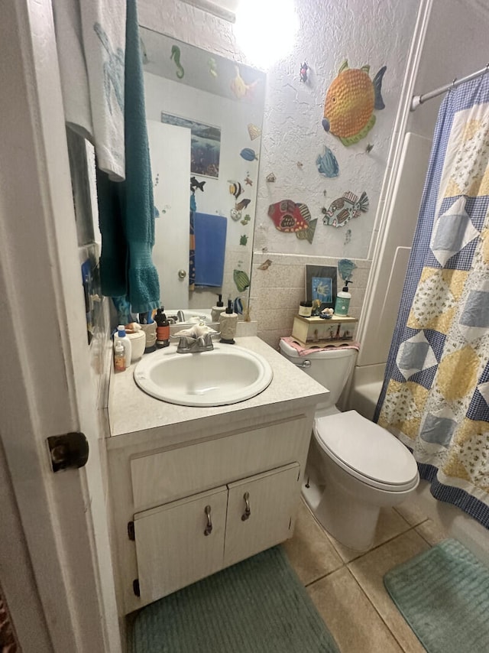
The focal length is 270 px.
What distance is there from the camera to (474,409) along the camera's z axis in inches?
42.0

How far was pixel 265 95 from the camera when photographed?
1080 millimetres

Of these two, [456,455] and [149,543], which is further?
[456,455]

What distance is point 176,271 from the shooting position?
1.13 metres

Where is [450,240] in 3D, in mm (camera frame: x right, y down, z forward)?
(866, -361, 1146)

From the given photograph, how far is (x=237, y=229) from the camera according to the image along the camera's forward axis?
3.88ft

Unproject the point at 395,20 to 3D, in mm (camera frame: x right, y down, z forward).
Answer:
(658, -1334, 1188)

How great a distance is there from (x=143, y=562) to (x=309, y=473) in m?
0.91

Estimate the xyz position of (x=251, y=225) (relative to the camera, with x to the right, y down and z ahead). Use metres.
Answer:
(0.03, -0.45, 1.20)

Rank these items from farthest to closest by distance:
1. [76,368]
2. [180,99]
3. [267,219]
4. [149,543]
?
[267,219]
[180,99]
[149,543]
[76,368]

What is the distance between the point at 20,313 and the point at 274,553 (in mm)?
1326

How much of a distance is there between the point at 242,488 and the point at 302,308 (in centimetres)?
83

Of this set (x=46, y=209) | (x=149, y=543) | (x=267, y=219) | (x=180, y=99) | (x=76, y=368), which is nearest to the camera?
(x=46, y=209)

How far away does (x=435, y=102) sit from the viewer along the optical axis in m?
1.34

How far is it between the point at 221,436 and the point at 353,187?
129 cm

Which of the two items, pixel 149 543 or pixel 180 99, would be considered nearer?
pixel 149 543

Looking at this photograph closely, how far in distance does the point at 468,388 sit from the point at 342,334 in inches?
21.6

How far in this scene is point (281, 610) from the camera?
37.4 inches

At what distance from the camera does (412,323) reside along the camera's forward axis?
1.28 m

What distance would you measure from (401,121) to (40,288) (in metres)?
1.72

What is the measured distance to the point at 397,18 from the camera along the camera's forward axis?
1191 mm

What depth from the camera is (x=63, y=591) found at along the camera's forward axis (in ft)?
1.17

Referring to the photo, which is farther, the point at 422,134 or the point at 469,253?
the point at 422,134
